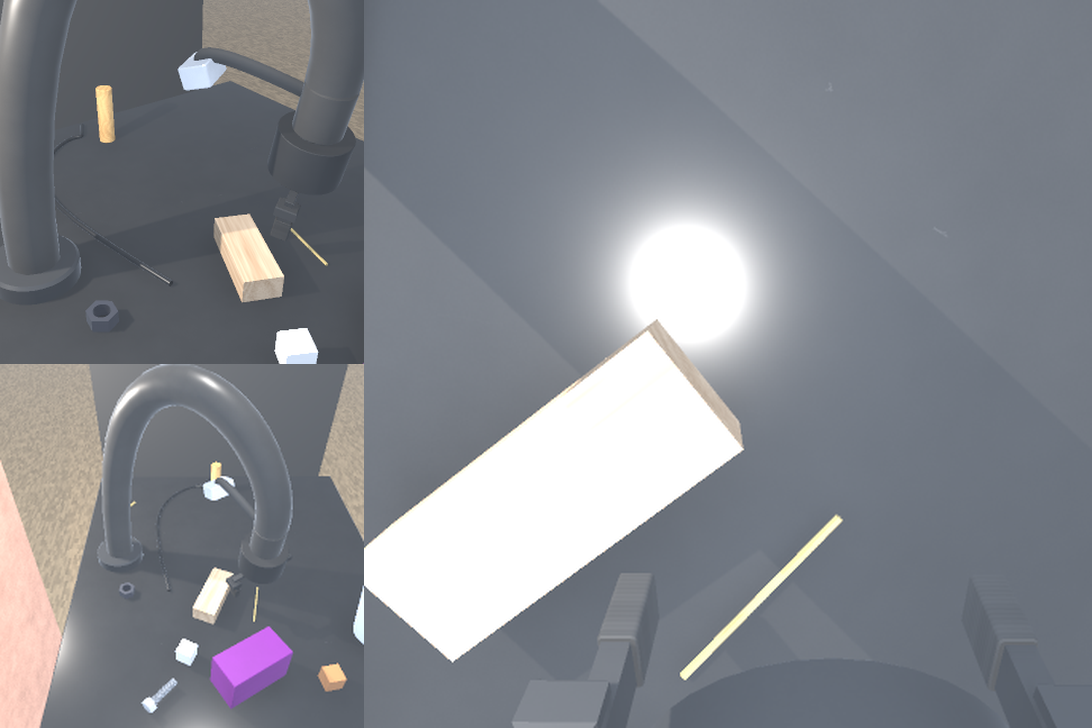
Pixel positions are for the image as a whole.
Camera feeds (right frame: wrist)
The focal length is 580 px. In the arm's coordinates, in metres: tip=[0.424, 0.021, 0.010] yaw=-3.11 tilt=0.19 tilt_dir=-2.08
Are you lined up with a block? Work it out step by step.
Block: at (552, 494)
Going straight down, the gripper lands at: (794, 539)
Offset right in the picture ≈ -0.069 m
Offset up in the picture ≈ 0.030 m
Picture right, in the arm's axes = (cos(yaw), sin(yaw)) = (cos(-3.11), sin(-3.11)) = (-1.000, -0.032)
Picture up, in the arm's axes = (-sin(yaw), cos(yaw)) = (0.032, -1.000)
Move = offset right · picture right + offset up · picture up = -0.069 · (-1.000, -0.032) + 0.030 · (0.032, -1.000) = (0.070, -0.028) m
Goal = tip + move = (0.424, 0.021) + (0.070, -0.028) = (0.494, -0.007) m
Distance to move = √(0.070² + (-0.028)²) = 0.075 m
Lined up (within 0.02 m)? 0.075 ≥ 0.02, so no
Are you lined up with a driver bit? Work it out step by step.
Driver bit: at (760, 596)
Going straight down, the gripper lands at: (794, 539)
Offset right in the picture ≈ -0.012 m
Offset up in the picture ≈ -0.020 m
Picture right, in the arm's axes = (cos(yaw), sin(yaw)) = (cos(-3.11), sin(-3.11)) = (-1.000, -0.032)
Picture up, in the arm's axes = (-sin(yaw), cos(yaw)) = (0.032, -1.000)
Move = offset right · picture right + offset up · picture up = -0.012 · (-1.000, -0.032) + (-0.020) · (0.032, -1.000) = (0.011, 0.020) m
Goal = tip + move = (0.424, 0.021) + (0.011, 0.020) = (0.435, 0.041) m
Distance to move = √(0.011² + 0.020²) = 0.023 m
Lined up (within 0.02 m)? 0.023 ≥ 0.02, so no
